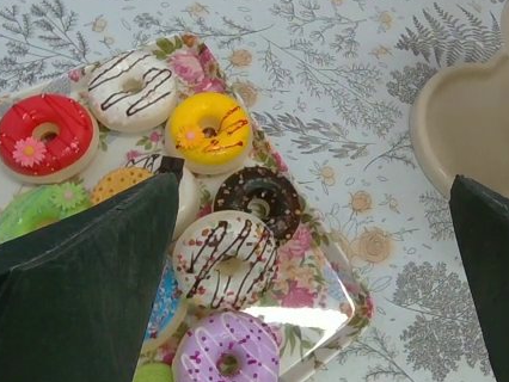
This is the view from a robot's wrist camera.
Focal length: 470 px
Input: Suppose a tracker confused the two and placed the chocolate donut @ (265, 186) at the red donut @ (48, 133)'s location. In the image, is its error toward the right or left?
(A) left
(B) right
Output: (A)
Input: If you covered the half of the photo that doesn't show the red donut @ (48, 133), which half would stay visible, right or left?
(A) right
(B) left
Output: (B)
